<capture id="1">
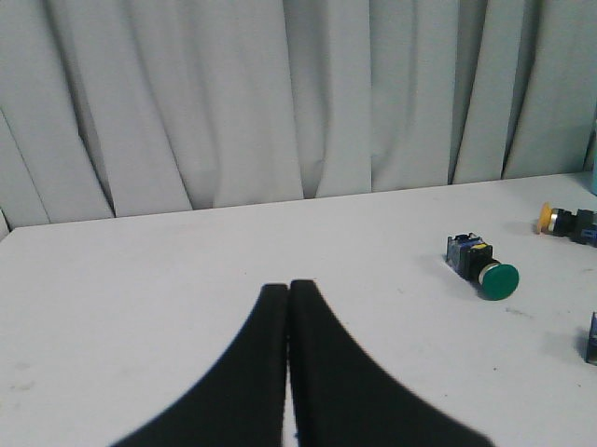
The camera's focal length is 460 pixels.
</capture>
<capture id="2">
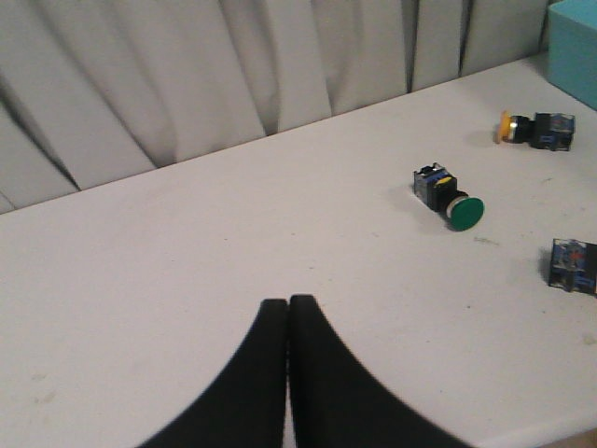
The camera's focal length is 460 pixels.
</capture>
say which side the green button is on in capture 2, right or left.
right
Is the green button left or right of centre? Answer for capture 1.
right
